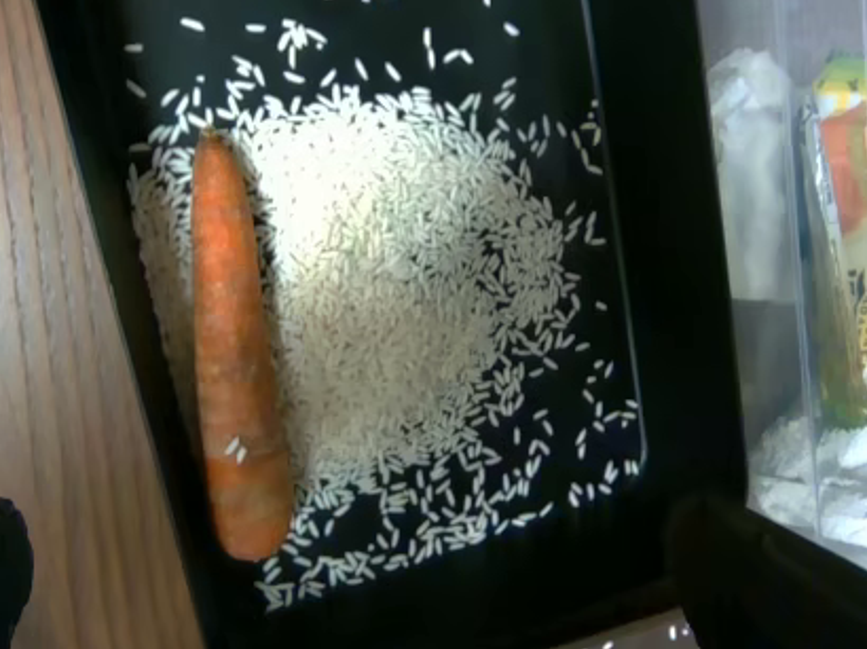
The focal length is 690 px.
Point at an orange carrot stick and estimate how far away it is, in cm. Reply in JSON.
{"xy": [237, 381], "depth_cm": 20.3}
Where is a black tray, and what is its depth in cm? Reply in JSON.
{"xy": [542, 586], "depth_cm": 26.6}
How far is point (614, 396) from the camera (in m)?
0.265
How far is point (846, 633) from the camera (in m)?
0.064
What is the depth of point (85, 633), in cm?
22.4
